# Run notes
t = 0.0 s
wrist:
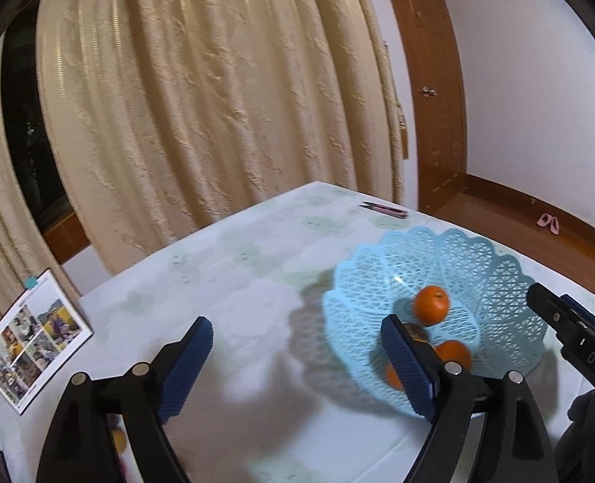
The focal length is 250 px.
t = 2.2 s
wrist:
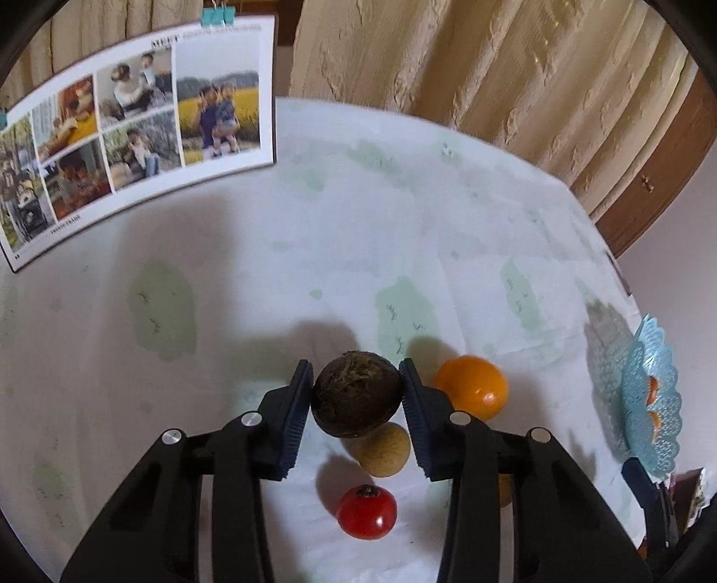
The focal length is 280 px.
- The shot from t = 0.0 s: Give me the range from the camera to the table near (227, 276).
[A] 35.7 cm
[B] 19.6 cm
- [A]
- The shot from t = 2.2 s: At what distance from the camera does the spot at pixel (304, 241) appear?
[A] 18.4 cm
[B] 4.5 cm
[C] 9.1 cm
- [A]
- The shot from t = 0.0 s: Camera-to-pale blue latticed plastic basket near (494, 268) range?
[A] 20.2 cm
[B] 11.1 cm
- [A]
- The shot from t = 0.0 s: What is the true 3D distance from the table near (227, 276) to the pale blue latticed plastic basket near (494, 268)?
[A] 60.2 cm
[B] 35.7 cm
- [B]
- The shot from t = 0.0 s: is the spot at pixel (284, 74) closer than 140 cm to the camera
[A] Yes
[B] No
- [A]
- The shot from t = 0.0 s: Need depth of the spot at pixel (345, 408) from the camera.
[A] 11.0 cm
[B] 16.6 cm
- [B]
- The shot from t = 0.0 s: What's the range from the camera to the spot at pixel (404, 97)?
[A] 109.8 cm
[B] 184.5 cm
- [A]
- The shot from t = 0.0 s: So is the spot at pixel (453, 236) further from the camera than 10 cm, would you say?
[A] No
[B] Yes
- [B]
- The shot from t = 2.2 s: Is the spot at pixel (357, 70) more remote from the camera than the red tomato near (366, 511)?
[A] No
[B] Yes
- [B]
